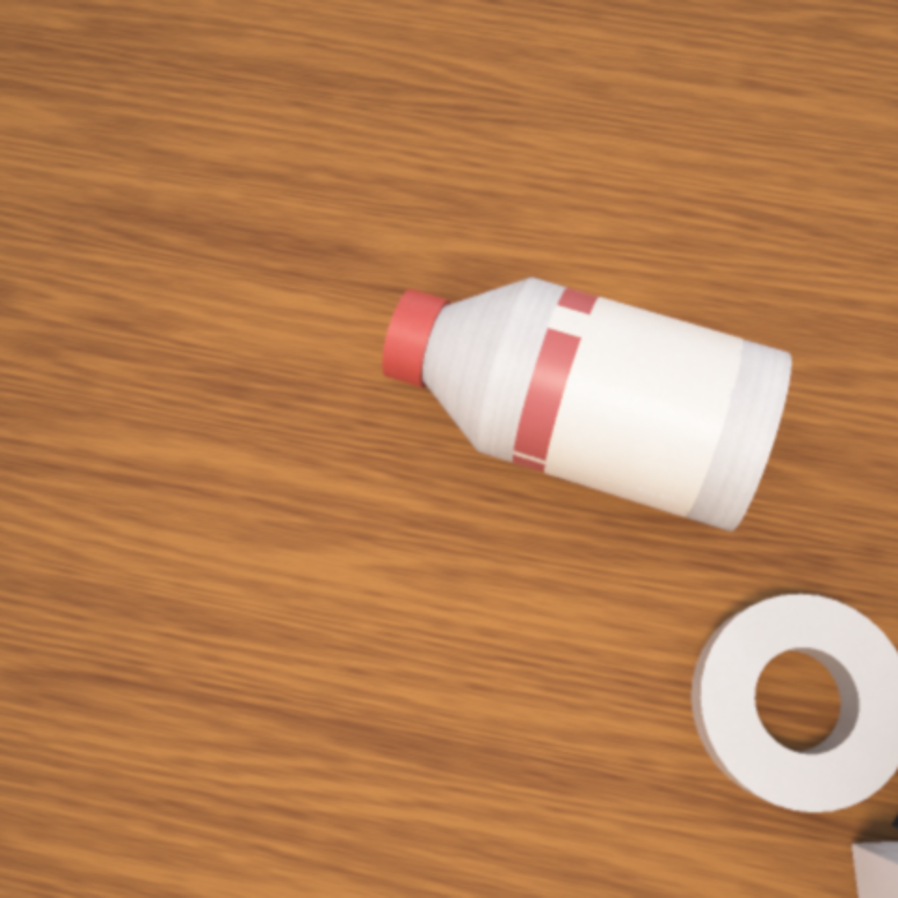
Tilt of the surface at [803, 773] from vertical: 90 degrees
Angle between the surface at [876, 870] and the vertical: 0 degrees
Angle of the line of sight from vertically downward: 15 degrees
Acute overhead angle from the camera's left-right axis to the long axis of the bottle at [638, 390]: 19 degrees
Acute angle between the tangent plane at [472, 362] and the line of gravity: 49 degrees
